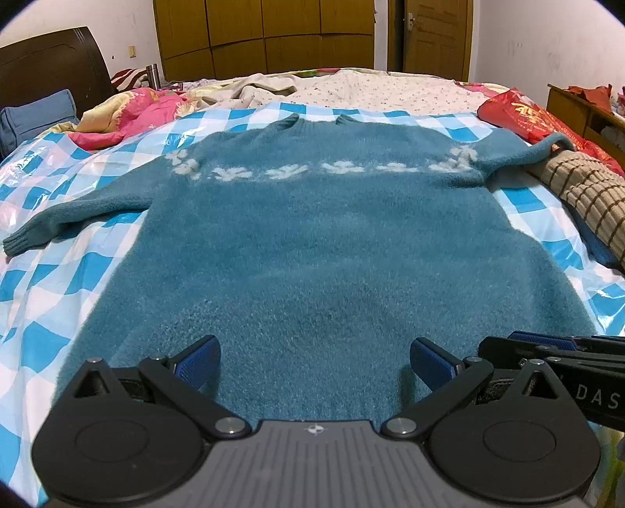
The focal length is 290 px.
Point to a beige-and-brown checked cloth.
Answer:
(590, 195)

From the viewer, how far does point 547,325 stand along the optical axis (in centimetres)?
17.6

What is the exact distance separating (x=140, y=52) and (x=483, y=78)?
2940 mm

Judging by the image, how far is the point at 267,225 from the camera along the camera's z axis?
271mm

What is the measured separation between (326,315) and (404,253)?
0.342 ft

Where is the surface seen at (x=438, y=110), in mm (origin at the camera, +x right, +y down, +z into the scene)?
(308, -402, 602)

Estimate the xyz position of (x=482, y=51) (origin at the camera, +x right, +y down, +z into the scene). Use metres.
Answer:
(1.622, -2.147, 1.871)

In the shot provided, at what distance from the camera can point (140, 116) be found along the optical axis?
620mm

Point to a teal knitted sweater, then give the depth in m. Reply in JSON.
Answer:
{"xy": [312, 242], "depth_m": 0.250}

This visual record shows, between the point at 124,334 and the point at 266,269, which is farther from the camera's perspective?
the point at 266,269

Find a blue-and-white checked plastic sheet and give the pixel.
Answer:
(50, 297)

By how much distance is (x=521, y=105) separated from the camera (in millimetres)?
533

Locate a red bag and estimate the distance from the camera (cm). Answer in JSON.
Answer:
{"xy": [519, 117], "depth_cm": 51.6}

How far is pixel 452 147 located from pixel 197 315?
0.40 m

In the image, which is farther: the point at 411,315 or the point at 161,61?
the point at 161,61

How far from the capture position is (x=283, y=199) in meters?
0.30

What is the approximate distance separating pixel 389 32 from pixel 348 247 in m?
2.79

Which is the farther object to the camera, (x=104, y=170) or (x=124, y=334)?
(x=104, y=170)

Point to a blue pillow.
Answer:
[35,117]

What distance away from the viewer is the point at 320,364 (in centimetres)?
16.1

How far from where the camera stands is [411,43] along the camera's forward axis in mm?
1872

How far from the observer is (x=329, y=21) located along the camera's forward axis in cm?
151.9

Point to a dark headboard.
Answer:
(50, 66)
